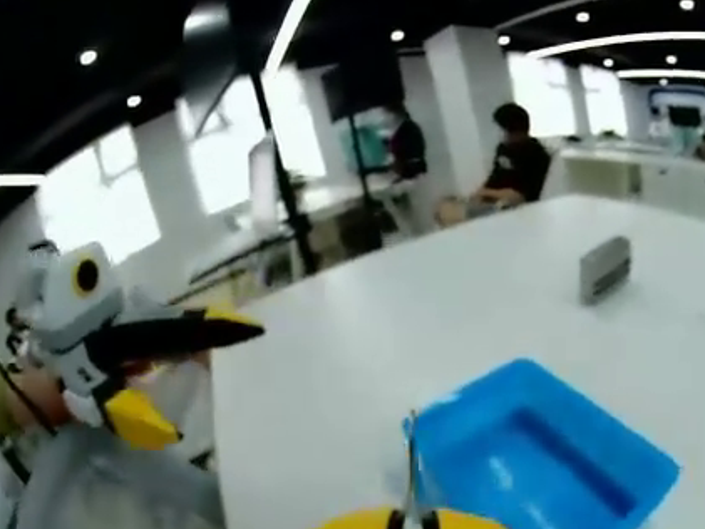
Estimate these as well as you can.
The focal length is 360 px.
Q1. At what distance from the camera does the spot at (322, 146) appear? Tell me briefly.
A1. Close to 4.01 meters.

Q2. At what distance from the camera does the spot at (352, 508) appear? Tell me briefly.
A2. Close to 0.23 meters.

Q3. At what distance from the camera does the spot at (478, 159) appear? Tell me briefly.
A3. Close to 3.50 meters.

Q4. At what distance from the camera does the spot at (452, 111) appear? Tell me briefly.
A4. Close to 3.53 meters.

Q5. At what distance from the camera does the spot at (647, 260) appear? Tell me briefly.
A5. Close to 0.47 meters.

